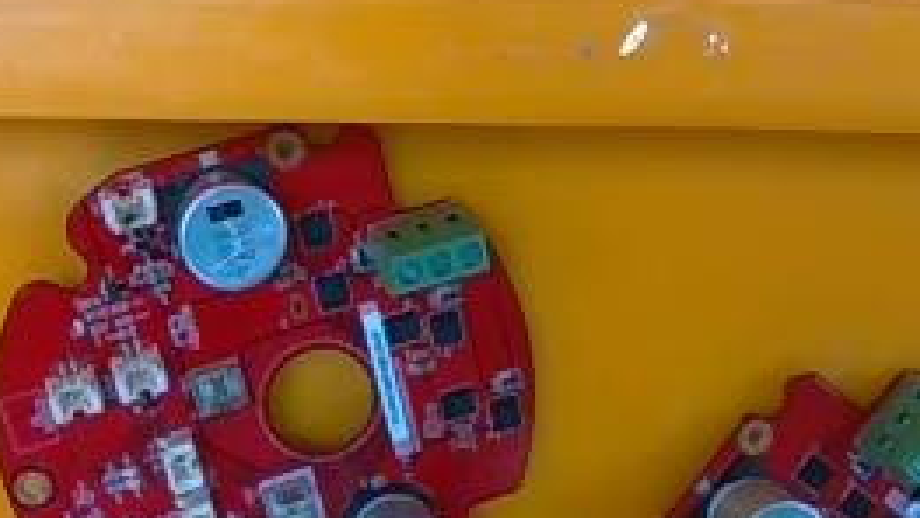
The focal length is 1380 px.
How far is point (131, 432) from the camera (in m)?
0.225
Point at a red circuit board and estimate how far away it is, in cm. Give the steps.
Location: (106, 505)
Opposite edges: (8, 484), (519, 314)
Apparent size = √((519 − 8)² + (484 − 314)²) = 539 px
True size ≈ 9.0 cm
Distance from the camera = focal length × true size ÷ apparent size = 1380 × 9.0 ÷ 539 = 23.0 cm
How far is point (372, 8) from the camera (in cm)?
15.4
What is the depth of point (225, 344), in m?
0.225
